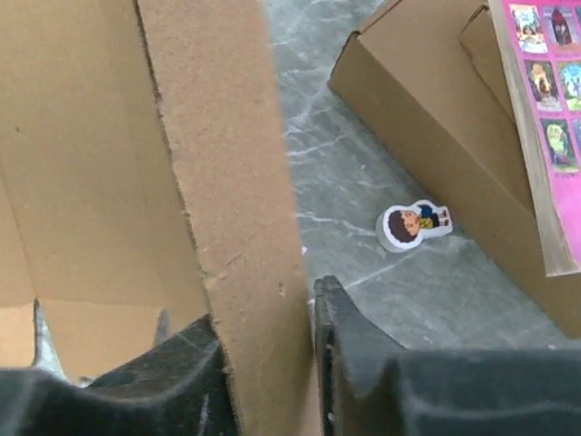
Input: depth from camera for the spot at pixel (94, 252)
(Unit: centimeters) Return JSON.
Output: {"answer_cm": 27.4}
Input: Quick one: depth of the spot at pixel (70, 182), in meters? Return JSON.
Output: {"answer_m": 0.262}
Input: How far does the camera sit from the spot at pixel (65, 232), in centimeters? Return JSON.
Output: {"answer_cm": 27.5}
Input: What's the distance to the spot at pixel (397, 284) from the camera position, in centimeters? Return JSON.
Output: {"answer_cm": 34.7}
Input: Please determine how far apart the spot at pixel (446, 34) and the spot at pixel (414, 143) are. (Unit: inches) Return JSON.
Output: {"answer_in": 2.9}
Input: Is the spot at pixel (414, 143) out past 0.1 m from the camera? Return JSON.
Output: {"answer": true}
